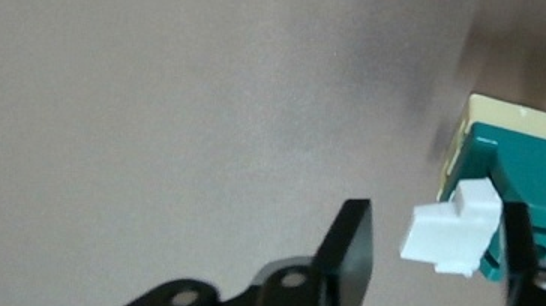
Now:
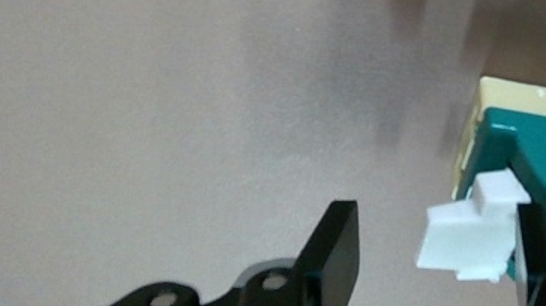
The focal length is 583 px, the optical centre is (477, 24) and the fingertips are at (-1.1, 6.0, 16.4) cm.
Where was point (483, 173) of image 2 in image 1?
[465, 180]
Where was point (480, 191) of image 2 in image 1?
[461, 195]
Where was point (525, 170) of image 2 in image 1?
[502, 180]
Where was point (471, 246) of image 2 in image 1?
[449, 243]
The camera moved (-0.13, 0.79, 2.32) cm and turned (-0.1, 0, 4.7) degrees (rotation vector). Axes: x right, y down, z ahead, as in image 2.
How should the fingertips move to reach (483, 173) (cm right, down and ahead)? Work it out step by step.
Same point in image 1: (465, 180)
Lens distortion: small
Without the rotation = (465, 180) rotated by (0.1, 0, -4.7) degrees = (478, 179)
Disparity in y = 179 - 173 = 6 px, too small to triangulate
Depth ≈ 16.2 cm
Right of the camera = (x - centre x) × depth / focal length = (483 - 477) × 16.2 / 583 = 0.2 cm
Down from the camera = (y - centre y) × depth / focal length = (173 - 24) × 16.2 / 583 = 4.1 cm
From the fingertips = (right, down, depth) - fingertips = (0.2, 4.1, 16.2) - (-1.1, 6.0, 16.4) = (1.3, -1.9, -0.2) cm
Is that point where the fingertips would close? no
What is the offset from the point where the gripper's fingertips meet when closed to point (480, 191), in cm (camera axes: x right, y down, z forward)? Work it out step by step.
Same point in image 1: (461, 195)
Lens distortion: small
Without the rotation = (461, 195) rotated by (0.1, 0, -4.7) degrees = (475, 195)
Disparity in x = 475 - 480 = -5 px, too small to triangulate
Depth ≈ 15.8 cm
Right of the camera = (x - centre x) × depth / focal length = (480 - 477) × 15.8 / 583 = 0.1 cm
Down from the camera = (y - centre y) × depth / focal length = (191 - 24) × 15.8 / 583 = 4.5 cm
From the fingertips = (right, down, depth) - fingertips = (0.1, 4.5, 15.8) - (-1.1, 6.0, 16.4) = (1.2, -1.5, -0.6) cm
Is that point where the fingertips would close? maybe
